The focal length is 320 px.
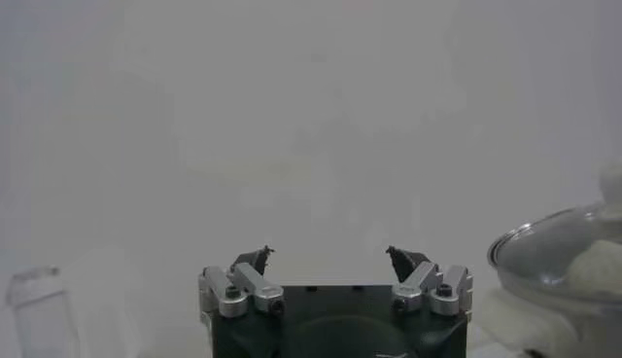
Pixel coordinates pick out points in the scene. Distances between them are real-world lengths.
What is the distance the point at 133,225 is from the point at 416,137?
0.529 metres

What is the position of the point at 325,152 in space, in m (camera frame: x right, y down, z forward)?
(0.022, -0.050, 0.575)

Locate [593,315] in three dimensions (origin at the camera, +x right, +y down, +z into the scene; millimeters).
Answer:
(182, 88, 205)

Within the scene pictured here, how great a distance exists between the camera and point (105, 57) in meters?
0.559

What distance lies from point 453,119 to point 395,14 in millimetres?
218

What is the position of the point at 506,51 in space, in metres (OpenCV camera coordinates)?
(0.349, -0.231, 0.568)

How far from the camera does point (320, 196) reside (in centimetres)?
57.5

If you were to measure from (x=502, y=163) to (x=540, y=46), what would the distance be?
221 mm

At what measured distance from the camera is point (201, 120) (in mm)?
570

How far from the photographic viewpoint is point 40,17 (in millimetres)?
552

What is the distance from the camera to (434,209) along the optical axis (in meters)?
0.571

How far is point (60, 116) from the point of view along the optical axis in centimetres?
55.6

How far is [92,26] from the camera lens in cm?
55.7

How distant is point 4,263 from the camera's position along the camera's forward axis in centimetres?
54.1

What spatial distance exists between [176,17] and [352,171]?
418 millimetres

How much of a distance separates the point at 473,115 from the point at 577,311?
0.425 m

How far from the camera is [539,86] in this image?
22.25 inches

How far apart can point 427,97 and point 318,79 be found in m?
0.199
